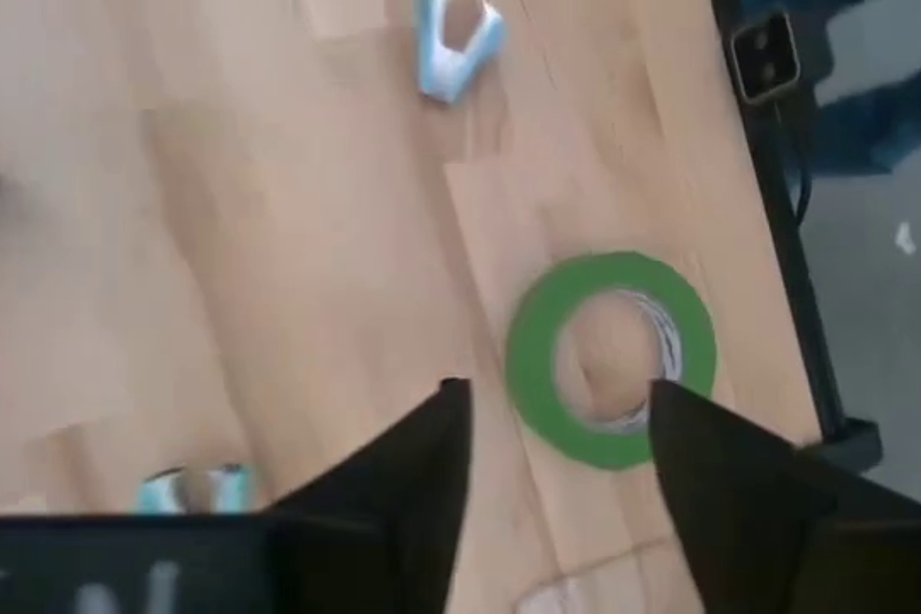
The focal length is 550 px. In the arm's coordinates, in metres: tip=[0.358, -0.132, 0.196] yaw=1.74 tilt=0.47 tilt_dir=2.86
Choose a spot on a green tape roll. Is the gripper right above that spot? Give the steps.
Green tape roll: pixel (609, 446)
Where the gripper would land: (455, 372)
Error right in the picture: about 0.084 m
Error up in the picture: about -0.041 m
Picture right, in the arm's axes = (cos(yaw), sin(yaw)) = (cos(1.74), sin(1.74)) = (-0.168, 0.986)
Picture up, in the arm's axes = (-sin(yaw), cos(yaw)) = (-0.986, -0.168)
Move = error right * picture right + error up * picture up = 0.084 * (-0.168, 0.986) + (-0.041) * (-0.986, -0.168) = (0.026, 0.090) m
Goal = tip + move = (0.358, -0.132) + (0.026, 0.090) = (0.384, -0.042) m
Distance to move = sqrt(0.026^2 + 0.090^2) = 0.094 m
Lined up (within 0.02 m)? 0.094 >= 0.02, so no
